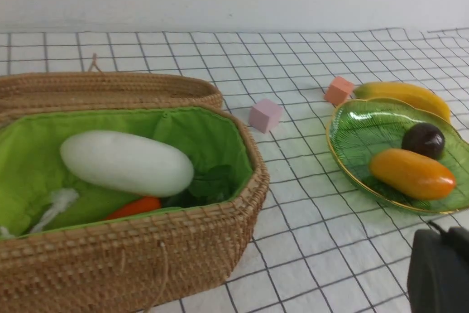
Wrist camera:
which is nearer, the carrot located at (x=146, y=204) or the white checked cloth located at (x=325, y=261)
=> carrot
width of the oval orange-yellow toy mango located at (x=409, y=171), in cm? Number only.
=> 5.9
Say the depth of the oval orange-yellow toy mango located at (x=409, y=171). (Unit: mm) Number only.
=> 554
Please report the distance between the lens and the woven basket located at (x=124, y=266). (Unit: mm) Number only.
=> 335
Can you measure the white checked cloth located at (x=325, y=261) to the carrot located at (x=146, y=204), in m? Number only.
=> 0.217
